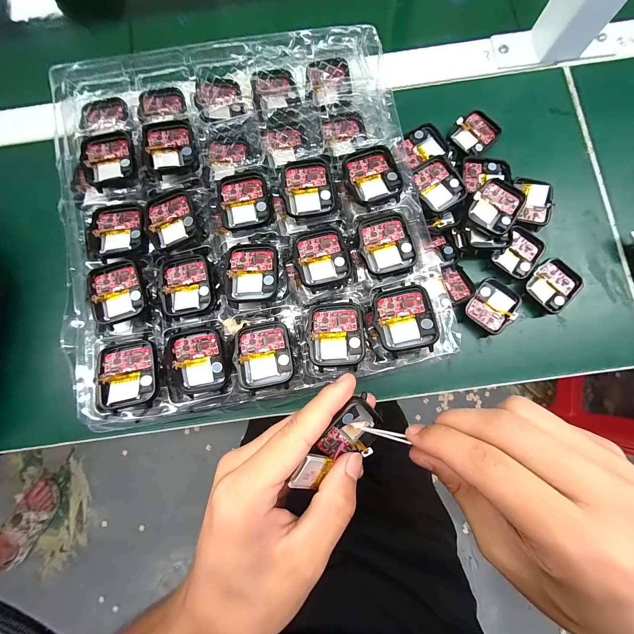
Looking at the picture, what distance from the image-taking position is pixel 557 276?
238 millimetres

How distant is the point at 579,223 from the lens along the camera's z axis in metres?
0.252

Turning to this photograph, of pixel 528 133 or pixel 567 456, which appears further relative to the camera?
pixel 528 133

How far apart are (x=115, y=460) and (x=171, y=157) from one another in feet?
3.473

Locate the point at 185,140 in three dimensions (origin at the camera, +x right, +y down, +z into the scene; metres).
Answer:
(-0.104, -0.140, 0.218)

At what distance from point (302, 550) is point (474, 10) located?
0.906m

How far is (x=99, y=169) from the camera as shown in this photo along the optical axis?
21.2 cm

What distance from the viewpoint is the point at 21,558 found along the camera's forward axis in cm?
80.9

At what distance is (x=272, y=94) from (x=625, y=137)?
0.335 meters

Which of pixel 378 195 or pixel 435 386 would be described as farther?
pixel 435 386

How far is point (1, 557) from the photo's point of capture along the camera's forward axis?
776 mm

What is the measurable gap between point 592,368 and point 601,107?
0.255 metres

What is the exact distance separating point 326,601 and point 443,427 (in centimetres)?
25.8

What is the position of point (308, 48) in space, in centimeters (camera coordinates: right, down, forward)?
(-0.7, -22.3, 22.9)

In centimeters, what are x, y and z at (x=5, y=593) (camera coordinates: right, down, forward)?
(-87.2, 77.3, 76.9)

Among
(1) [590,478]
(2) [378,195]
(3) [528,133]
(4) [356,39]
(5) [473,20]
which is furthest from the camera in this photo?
(5) [473,20]

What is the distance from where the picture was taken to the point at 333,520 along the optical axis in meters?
0.142

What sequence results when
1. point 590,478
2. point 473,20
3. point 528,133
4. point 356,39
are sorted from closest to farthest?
point 590,478, point 356,39, point 528,133, point 473,20

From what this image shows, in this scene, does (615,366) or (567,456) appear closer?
(567,456)

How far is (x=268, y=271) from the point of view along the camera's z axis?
19.5cm

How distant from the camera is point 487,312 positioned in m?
0.238

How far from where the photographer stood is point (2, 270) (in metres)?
0.240

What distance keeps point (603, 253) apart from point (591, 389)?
0.983 metres
